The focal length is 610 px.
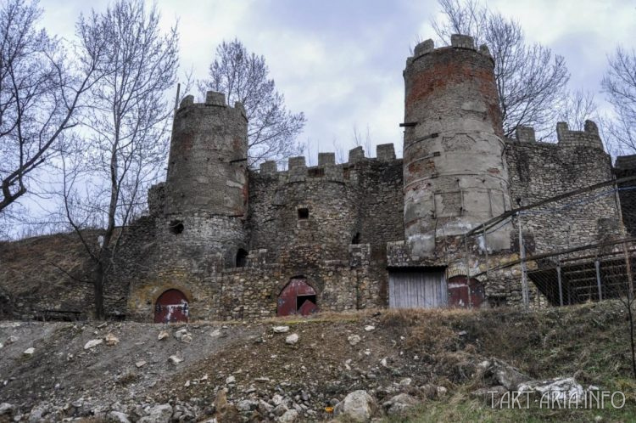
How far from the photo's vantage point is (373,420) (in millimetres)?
8375

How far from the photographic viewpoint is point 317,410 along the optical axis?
8.98 metres

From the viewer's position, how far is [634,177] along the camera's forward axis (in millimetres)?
9477

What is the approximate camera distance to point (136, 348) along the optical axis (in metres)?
11.6

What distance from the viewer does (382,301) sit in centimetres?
1627

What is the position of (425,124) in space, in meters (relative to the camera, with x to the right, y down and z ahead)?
(3.23, -2.62, 18.39)

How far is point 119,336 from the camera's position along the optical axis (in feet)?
40.0

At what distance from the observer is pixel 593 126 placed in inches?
905

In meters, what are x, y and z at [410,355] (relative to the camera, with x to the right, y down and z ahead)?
(1.53, 2.39, 10.15)

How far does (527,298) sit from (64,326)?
9.48 m

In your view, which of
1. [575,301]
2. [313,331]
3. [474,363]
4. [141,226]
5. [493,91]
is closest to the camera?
[474,363]

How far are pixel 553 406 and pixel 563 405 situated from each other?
13 cm

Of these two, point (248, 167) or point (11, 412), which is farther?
point (248, 167)

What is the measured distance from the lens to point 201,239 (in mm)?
19656

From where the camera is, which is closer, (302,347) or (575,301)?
(302,347)

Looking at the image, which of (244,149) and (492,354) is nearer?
(492,354)

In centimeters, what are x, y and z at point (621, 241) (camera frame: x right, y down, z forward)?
(486, 48, 978)

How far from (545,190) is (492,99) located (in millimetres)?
4800

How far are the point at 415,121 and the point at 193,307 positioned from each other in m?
8.74

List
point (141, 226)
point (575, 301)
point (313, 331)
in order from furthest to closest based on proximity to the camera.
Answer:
point (141, 226)
point (575, 301)
point (313, 331)

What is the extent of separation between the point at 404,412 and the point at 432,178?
10.2 meters

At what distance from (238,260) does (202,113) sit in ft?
17.3

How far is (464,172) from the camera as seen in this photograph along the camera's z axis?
17.4 m
